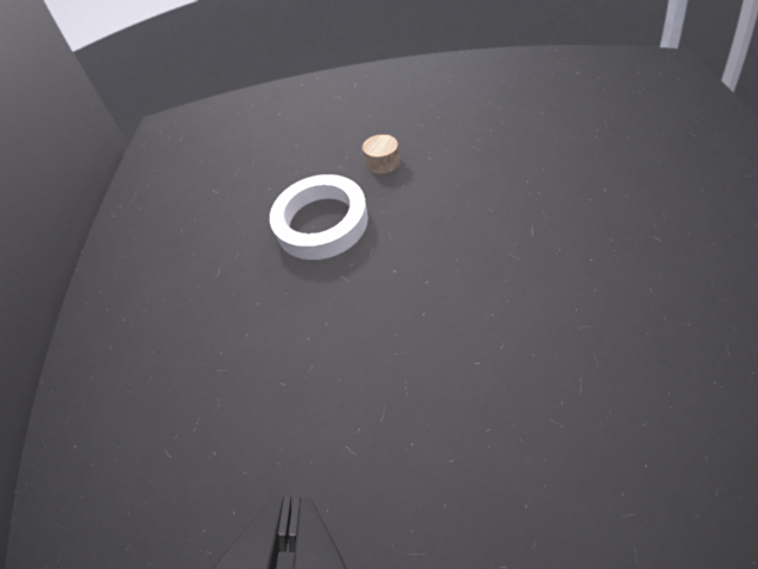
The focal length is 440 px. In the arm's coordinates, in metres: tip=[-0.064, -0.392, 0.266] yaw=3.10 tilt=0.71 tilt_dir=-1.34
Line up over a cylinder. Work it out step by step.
Cylinder: at (381, 153)
Spot straight below the gripper: (369, 531)
Gap right in the image: about 0.034 m
Gap up in the image: about 0.395 m
Image right, in the arm's axes = (cos(yaw), sin(yaw)) = (cos(3.10), sin(3.10)) = (-0.999, 0.042)
Image up, in the arm's axes = (-sin(yaw), cos(yaw)) = (-0.042, -0.999)
Move = gap right * image right + gap up * image up = 0.034 * (-0.999, 0.042) + 0.395 * (-0.042, -0.999) = (-0.051, -0.393) m
Target = tip + move = (-0.064, -0.392) + (-0.051, -0.393) = (-0.115, -0.785) m
Length of the move = sqrt((-0.051)^2 + (-0.393)^2) = 0.396 m
Lined up already (within 0.02 m)? 0.396 >= 0.02, so no
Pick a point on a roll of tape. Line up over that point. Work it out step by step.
Roll of tape: at (327, 240)
Spot straight below the gripper: (369, 531)
Gap right in the image: about -0.031 m
Gap up in the image: about 0.274 m
Image right, in the arm's axes = (cos(yaw), sin(yaw)) = (cos(3.10), sin(3.10)) = (-0.999, 0.042)
Image up, in the arm's axes = (-sin(yaw), cos(yaw)) = (-0.042, -0.999)
Move = gap right * image right + gap up * image up = -0.031 * (-0.999, 0.042) + 0.274 * (-0.042, -0.999) = (0.019, -0.275) m
Target = tip + move = (-0.064, -0.392) + (0.019, -0.275) = (-0.045, -0.667) m
Length of the move = sqrt(0.019^2 + (-0.275)^2) = 0.276 m
Lined up already (within 0.02 m)? 0.276 >= 0.02, so no
